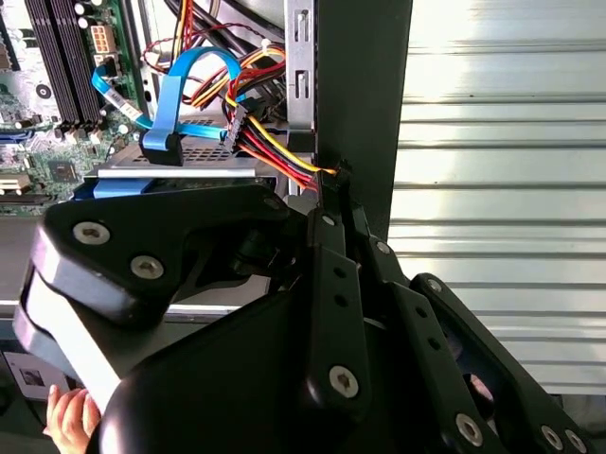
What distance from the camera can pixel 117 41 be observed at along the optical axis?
29.3 centimetres

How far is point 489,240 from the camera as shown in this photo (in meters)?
0.39

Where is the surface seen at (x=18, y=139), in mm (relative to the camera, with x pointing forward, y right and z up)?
(331, -253, 77)

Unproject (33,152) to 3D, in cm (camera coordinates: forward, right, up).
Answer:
(34.1, -24.7, 6.7)

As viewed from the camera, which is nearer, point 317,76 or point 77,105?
point 317,76

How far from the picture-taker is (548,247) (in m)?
0.39

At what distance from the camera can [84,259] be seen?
0.220ft

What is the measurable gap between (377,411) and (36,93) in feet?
1.22

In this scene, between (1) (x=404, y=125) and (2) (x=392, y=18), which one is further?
(1) (x=404, y=125)

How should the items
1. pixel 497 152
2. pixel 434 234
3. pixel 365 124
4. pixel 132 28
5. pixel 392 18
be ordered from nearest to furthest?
pixel 392 18
pixel 365 124
pixel 132 28
pixel 497 152
pixel 434 234

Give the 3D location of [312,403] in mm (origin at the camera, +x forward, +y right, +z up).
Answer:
(61, 2, -29)

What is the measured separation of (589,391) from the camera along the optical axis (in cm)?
48.5

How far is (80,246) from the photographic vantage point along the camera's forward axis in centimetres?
6.9

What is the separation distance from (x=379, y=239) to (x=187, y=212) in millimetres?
67

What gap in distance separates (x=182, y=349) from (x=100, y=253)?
0.078 feet

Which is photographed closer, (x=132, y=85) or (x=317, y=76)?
(x=317, y=76)

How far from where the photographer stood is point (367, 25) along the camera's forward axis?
0.464ft

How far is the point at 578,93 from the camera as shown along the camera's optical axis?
31.0cm

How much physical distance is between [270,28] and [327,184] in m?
0.20

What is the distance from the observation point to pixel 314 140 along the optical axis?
0.17m

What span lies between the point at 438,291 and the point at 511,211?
303mm

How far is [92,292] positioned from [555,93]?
0.37 metres

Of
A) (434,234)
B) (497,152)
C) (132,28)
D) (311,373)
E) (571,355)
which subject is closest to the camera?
(311,373)
